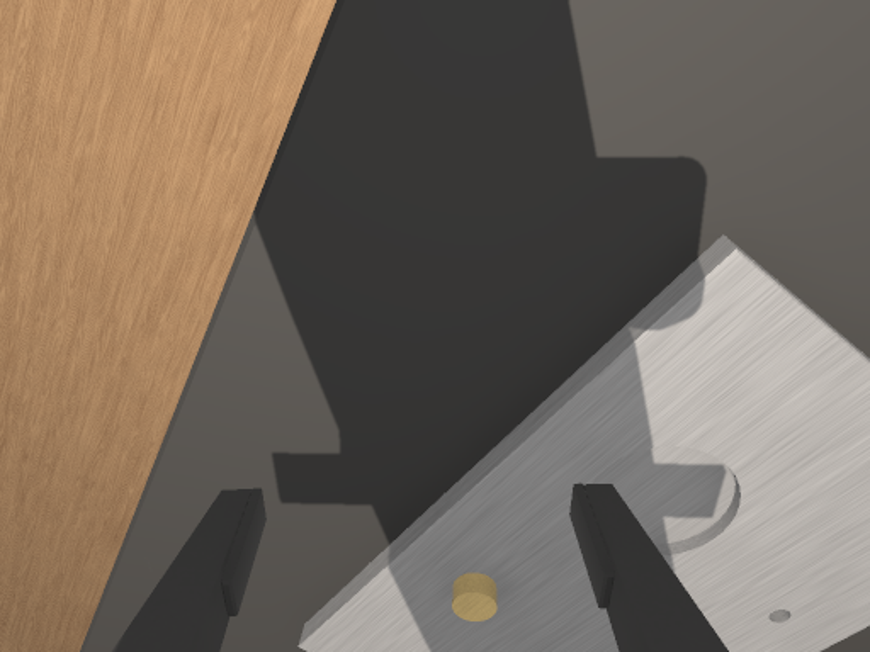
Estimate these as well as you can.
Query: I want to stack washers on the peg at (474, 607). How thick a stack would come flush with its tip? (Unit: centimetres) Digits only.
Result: 0.8
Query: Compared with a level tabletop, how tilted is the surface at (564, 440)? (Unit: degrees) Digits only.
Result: 0
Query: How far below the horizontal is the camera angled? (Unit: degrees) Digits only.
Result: 60
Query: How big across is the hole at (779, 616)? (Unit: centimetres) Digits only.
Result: 0.7
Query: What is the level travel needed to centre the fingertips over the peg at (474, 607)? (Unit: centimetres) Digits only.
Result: 10.1
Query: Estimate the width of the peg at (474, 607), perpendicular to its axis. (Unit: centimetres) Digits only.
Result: 1.5
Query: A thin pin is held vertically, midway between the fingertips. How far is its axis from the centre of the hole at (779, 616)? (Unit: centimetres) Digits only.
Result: 15.5
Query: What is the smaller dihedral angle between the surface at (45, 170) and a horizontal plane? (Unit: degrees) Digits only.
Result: 0
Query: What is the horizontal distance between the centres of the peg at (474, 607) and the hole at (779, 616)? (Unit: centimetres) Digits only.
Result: 10.2
